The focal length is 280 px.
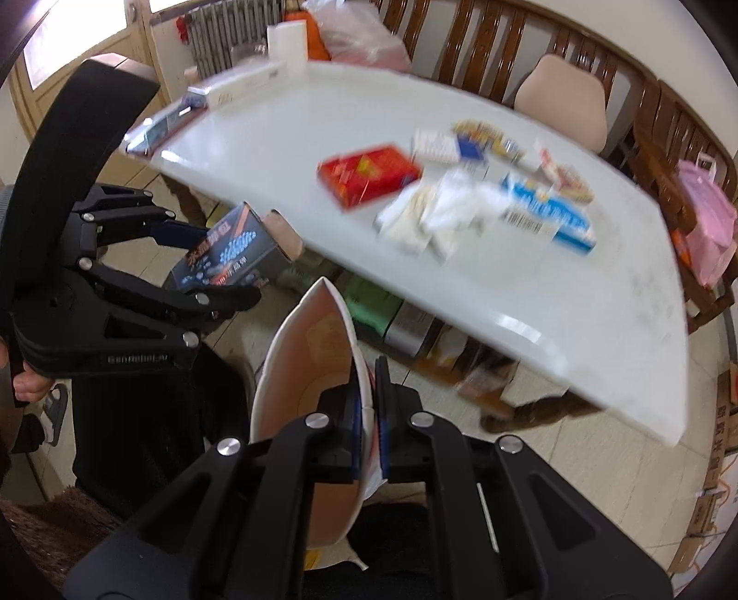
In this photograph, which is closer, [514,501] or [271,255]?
[514,501]

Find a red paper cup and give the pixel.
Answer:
(313, 401)

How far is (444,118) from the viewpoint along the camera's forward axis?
0.361 metres

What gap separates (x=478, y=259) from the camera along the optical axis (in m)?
0.229

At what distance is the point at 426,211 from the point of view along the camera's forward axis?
0.706 ft

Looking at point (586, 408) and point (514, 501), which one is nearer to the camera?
point (514, 501)

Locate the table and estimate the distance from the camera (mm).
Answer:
[369, 258], 228 mm

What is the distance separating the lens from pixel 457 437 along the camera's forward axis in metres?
0.068

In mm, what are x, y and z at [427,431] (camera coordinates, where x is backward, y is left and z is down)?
(-71, -16, 37)

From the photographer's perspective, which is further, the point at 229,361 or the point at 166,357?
the point at 229,361

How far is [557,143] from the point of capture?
36.3 cm

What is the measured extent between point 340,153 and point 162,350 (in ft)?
0.943

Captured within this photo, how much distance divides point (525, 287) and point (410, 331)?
11.52 inches

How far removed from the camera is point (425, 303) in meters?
0.213

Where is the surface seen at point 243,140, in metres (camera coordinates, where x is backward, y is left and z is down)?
(-0.324, 0.176, -0.219)

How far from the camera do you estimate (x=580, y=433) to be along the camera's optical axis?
1.947 feet

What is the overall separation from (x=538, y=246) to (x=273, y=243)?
0.236 metres

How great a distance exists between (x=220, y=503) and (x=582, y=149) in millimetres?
632

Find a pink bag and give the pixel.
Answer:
[705, 226]

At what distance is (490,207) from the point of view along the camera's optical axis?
0.731 ft
